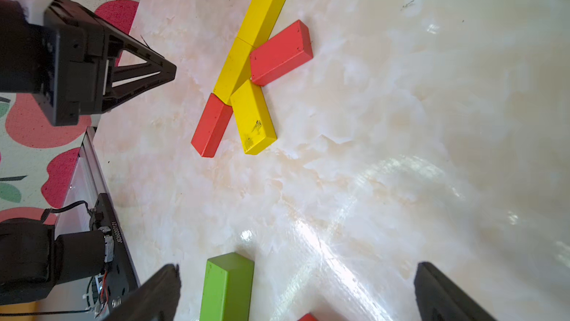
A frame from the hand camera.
Along the tool axis, the green block @ (230, 268) sits beyond the tool tip by 7.5 centimetres.
To center on the green block @ (230, 268), the arm must translate left.
